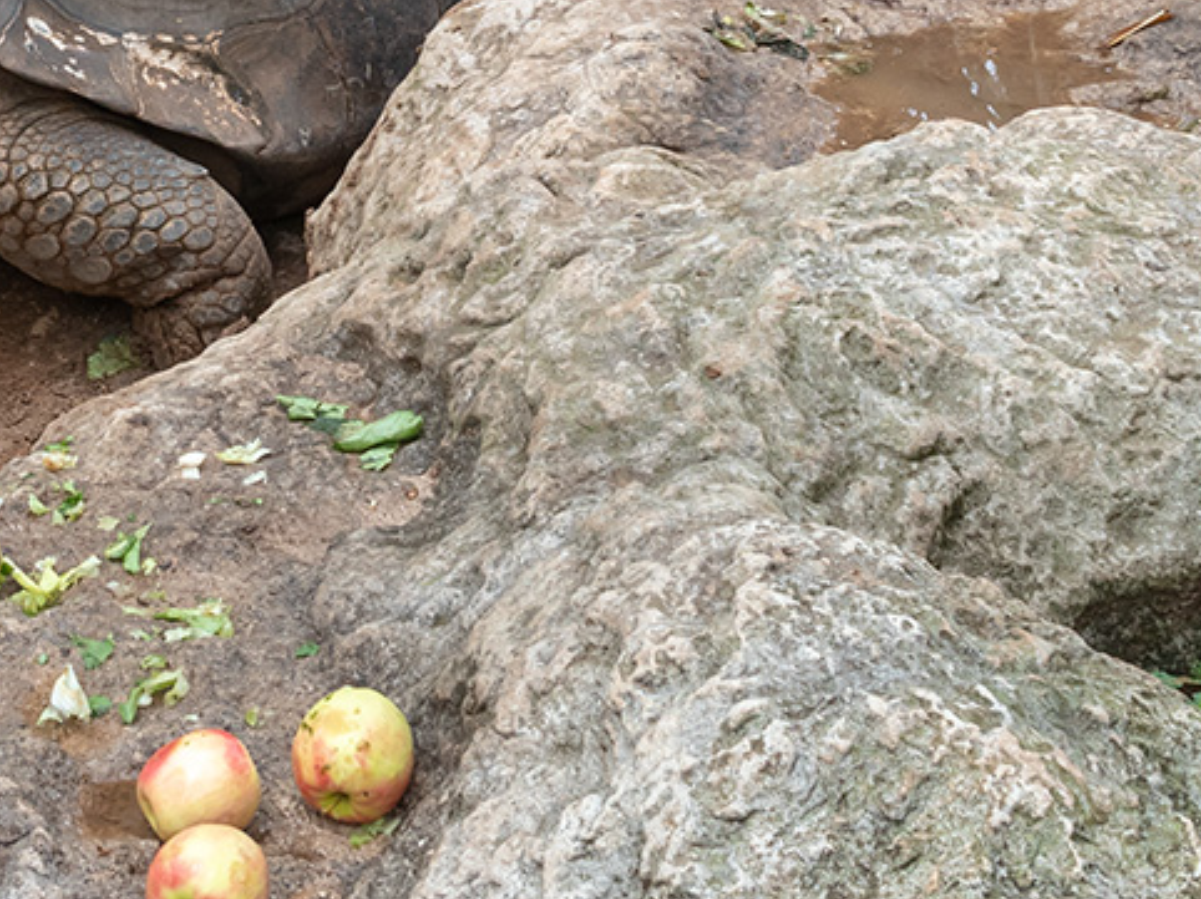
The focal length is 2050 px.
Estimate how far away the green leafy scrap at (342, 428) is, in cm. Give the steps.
Edge pixels: (277, 402), (424, 422)
Actual size ≈ 21.1 cm
Size in the image = √((424 - 277)² + (422 - 402)²) = 148 px
Distance from the camera = focal length · actual size / size in the image = 2050 · 21.1 / 148 = 292.3 cm
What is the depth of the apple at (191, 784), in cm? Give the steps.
Edge pixels: (136, 784), (260, 784)
Actual size ≈ 13.3 cm
Size in the image = 260 - 136 = 124 px
Distance from the camera = focal length · actual size / size in the image = 2050 · 13.3 / 124 = 219.9 cm
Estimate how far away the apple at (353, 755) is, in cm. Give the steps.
Edge pixels: (353, 686), (353, 824)
Actual size ≈ 14.9 cm
Size in the image = 824 - 686 = 138 px
Distance from the camera = focal length · actual size / size in the image = 2050 · 14.9 / 138 = 221.3 cm
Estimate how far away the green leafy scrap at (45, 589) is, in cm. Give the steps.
Edge pixels: (2, 566), (100, 564)
Actual size ≈ 12.4 cm
Size in the image = √((100 - 2)² + (566 - 564)²) = 98 px
Distance from the camera = focal length · actual size / size in the image = 2050 · 12.4 / 98 = 259.4 cm
